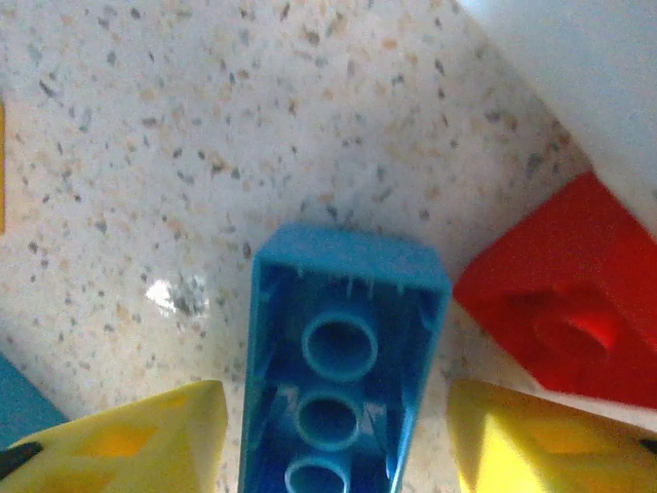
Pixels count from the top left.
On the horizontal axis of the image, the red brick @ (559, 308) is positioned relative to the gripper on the right.
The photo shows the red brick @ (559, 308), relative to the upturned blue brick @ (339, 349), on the right.
